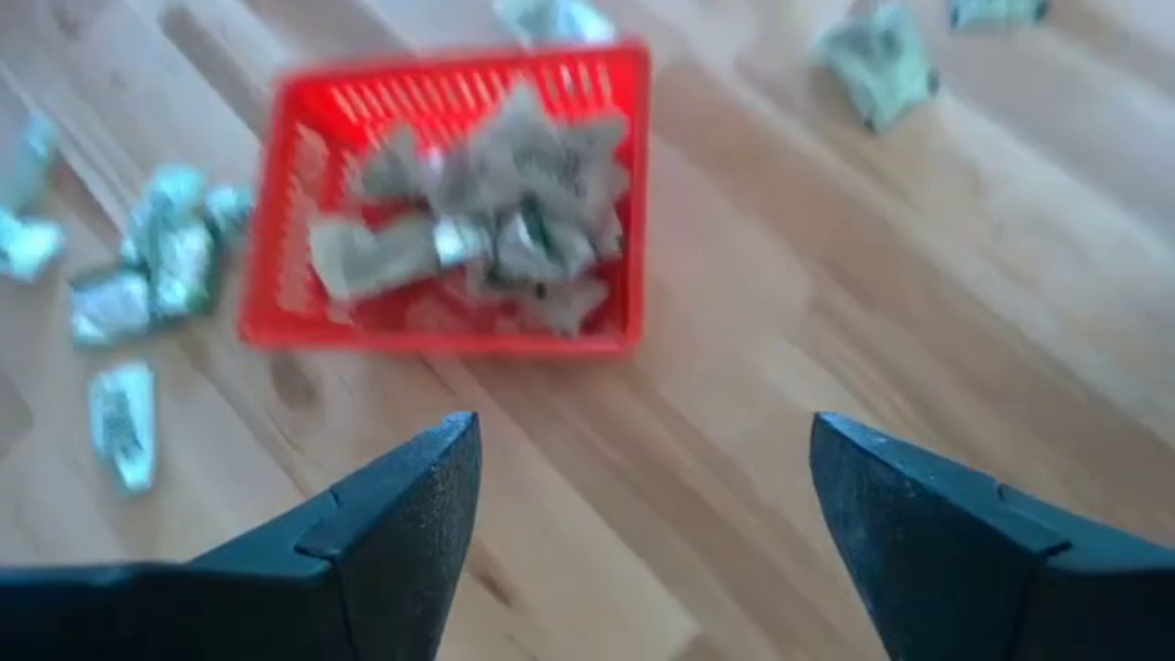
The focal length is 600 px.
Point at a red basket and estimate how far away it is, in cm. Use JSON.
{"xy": [340, 107], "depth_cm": 25.2}
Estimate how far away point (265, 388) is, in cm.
28.5
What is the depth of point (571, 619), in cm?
23.8
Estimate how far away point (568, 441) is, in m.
0.251
